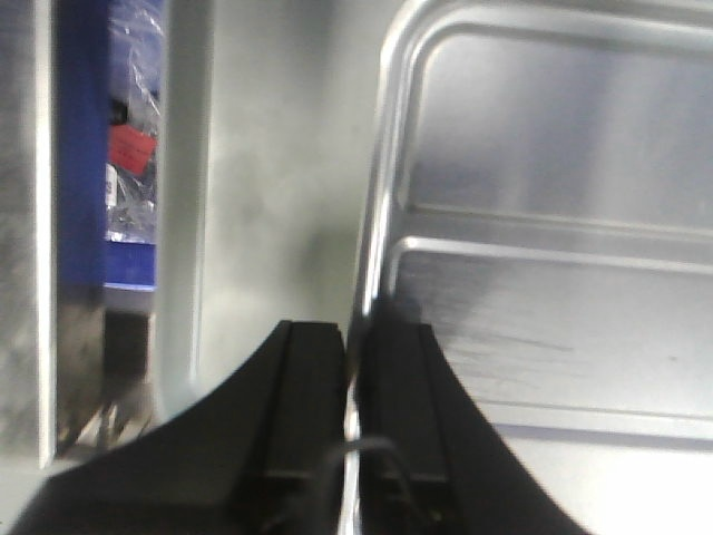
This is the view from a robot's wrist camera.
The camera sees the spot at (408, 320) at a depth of 130 millimetres.
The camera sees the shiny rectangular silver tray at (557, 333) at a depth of 134 millimetres.
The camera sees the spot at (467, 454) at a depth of 73 millimetres.
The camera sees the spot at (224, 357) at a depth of 205 millimetres.
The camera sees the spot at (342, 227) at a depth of 192 millimetres.
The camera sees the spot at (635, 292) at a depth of 132 millimetres.
